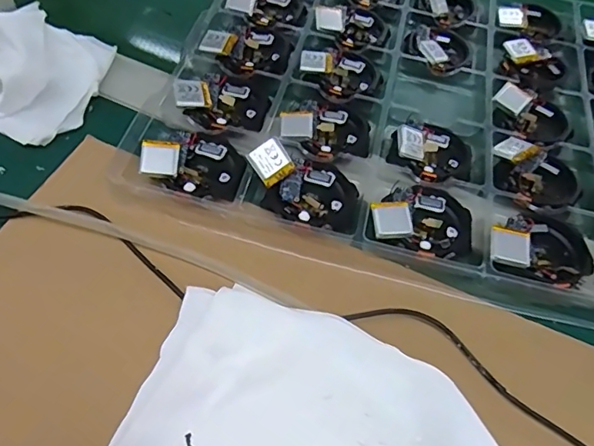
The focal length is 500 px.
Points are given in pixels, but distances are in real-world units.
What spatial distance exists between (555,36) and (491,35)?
0.192 feet

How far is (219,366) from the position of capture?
238 mm

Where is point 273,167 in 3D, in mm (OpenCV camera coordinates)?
(-14, -33, 294)

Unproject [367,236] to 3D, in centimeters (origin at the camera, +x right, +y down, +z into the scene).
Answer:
(3.9, 0.7, 27.9)

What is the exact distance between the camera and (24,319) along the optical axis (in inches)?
10.86

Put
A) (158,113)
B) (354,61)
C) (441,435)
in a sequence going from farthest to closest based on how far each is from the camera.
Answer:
(354,61) → (158,113) → (441,435)

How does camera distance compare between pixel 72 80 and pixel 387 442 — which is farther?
pixel 72 80

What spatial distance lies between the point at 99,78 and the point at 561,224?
12.25 inches

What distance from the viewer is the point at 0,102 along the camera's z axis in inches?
12.61

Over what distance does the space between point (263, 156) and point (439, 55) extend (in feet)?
0.595

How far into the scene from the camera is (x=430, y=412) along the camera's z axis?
23.3cm

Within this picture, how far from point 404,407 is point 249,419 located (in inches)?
2.86

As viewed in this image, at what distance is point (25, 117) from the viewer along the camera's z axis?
0.327m

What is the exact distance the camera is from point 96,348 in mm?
300

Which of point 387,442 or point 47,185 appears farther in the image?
point 47,185

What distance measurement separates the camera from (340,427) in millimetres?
232

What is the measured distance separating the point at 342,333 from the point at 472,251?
0.096m

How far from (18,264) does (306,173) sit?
0.558ft

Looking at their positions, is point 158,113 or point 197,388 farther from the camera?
point 158,113

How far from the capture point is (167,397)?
0.229 meters

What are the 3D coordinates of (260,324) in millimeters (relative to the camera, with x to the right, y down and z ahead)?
(-18, 51, 251)

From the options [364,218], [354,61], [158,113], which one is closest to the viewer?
[364,218]

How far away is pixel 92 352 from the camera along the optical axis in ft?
0.983
